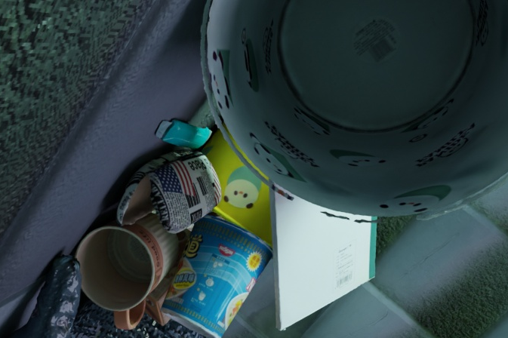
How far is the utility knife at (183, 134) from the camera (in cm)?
69.2
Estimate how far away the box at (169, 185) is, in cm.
68.7
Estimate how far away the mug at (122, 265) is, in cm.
71.6
